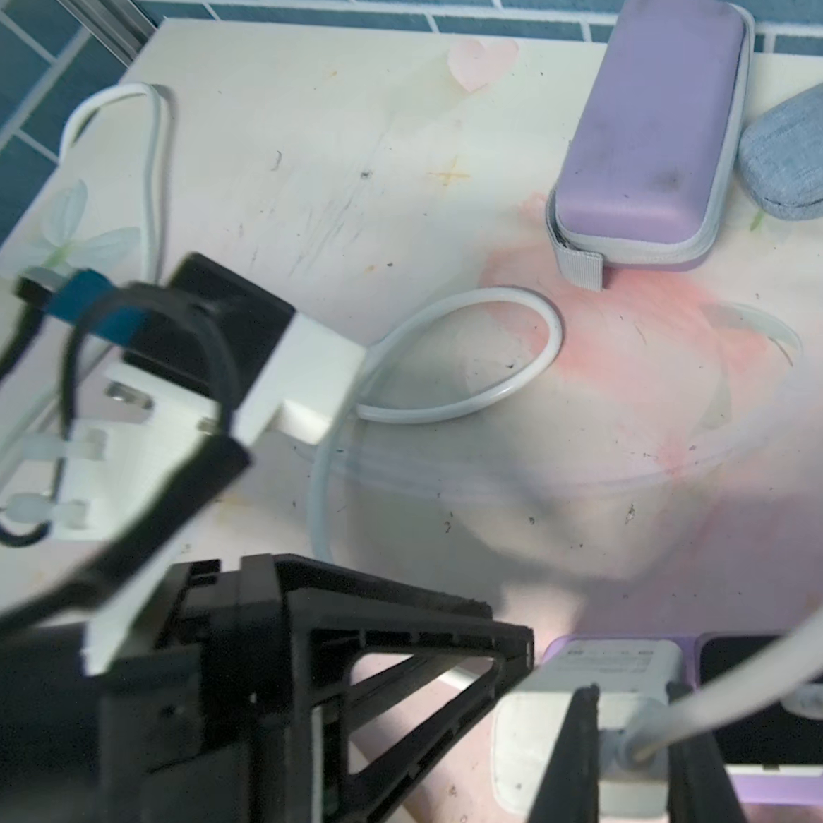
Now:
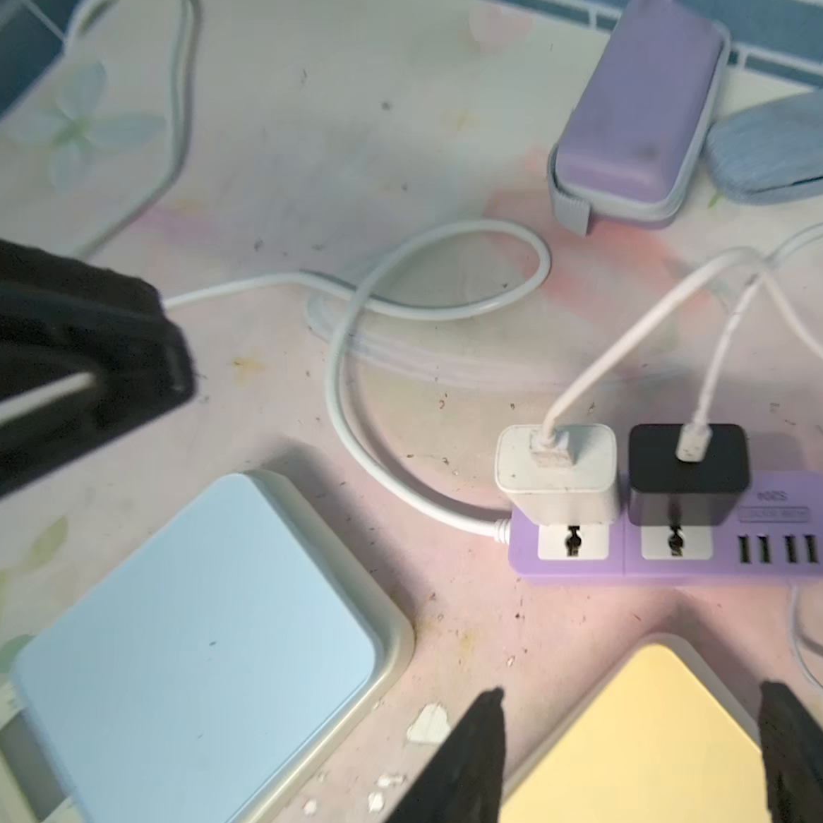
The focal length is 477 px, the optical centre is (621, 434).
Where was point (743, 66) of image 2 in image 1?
[773, 50]
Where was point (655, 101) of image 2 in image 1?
[670, 112]
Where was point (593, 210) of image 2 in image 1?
[607, 261]
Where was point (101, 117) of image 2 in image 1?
[82, 239]
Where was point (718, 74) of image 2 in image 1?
[744, 65]
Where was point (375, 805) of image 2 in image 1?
out of view
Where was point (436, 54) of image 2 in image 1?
[416, 106]
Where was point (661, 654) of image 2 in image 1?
out of view
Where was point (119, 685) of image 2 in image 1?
out of view
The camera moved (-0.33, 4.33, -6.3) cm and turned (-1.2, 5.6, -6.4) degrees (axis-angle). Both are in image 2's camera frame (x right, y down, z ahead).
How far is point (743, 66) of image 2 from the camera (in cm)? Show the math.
In image 1: (773, 50)
Lens distortion: small, but non-square pixels can throw off triangulation
Estimated depth ≈ 36.6 cm
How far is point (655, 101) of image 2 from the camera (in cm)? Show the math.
In image 1: (670, 112)
Lens distortion: small, but non-square pixels can throw off triangulation
Estimated depth ≈ 29.7 cm
